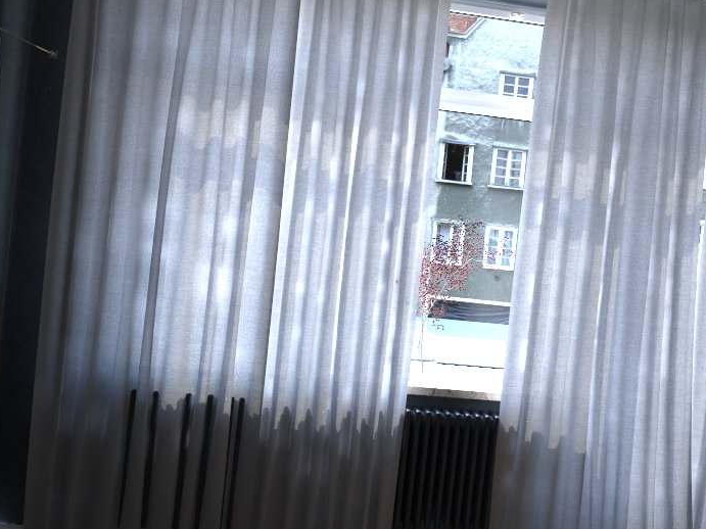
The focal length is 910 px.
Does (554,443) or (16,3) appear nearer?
(16,3)

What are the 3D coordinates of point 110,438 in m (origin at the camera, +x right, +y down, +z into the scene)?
(-1.03, 0.74, 3.95)

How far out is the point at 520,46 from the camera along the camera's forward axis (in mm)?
4412

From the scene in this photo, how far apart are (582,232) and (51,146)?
2398 millimetres

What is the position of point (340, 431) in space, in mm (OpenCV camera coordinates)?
(-52, 735, 4023)

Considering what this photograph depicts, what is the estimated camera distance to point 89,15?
3841 millimetres

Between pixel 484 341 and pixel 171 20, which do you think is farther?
pixel 484 341

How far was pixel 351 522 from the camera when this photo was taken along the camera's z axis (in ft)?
13.3

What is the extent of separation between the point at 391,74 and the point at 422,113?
0.22m

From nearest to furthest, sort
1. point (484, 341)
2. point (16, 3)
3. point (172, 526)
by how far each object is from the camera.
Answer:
1. point (16, 3)
2. point (172, 526)
3. point (484, 341)

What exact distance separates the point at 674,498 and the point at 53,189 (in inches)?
121

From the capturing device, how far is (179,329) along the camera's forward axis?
395 centimetres

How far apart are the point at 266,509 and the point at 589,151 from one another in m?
2.14

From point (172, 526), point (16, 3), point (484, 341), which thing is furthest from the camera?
point (484, 341)

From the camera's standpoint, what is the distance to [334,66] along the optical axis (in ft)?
12.8

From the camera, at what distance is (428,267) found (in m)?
4.44

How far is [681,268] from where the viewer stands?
4.09 m

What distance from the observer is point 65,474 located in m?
3.98

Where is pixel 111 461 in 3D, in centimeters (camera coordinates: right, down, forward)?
(-102, 84, 396)

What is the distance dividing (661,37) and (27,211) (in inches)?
116

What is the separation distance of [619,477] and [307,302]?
165cm

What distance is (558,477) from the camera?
4.15 m
